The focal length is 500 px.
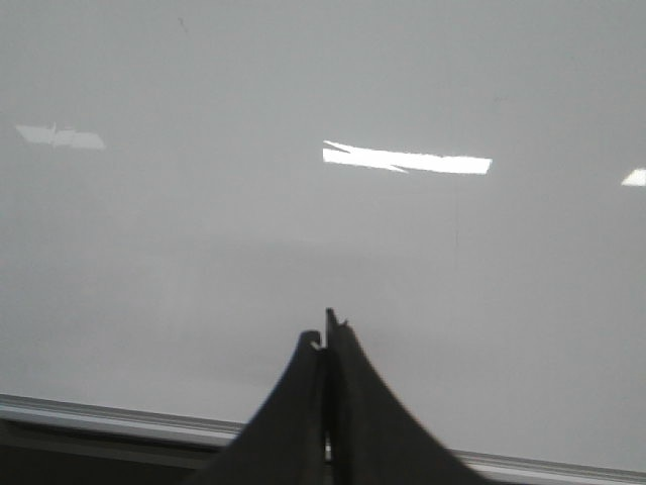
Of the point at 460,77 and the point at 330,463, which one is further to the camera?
the point at 460,77

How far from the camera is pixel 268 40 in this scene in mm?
347

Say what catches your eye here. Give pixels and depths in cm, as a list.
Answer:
- board (303, 81): 34.7 cm

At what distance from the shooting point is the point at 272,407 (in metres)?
0.081

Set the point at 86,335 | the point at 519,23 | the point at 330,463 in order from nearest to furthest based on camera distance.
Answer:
the point at 330,463 → the point at 519,23 → the point at 86,335

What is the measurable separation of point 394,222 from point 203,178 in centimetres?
13.9

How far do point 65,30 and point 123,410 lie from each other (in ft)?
0.920

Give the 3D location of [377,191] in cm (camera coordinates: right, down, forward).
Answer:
(4.0, -2.8, 34.8)

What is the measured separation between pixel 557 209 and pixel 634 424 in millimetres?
160

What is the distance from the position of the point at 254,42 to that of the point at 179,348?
0.739 feet

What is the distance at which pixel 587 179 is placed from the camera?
339 mm

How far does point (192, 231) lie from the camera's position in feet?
1.178

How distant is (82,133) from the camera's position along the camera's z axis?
360 mm

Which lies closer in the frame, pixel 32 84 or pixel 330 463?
pixel 330 463

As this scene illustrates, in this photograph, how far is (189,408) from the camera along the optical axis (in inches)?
14.70

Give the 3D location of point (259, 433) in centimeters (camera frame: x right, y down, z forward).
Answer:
(-0.9, 3.0, 7.3)

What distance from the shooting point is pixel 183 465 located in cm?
37.1

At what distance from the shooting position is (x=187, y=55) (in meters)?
0.351
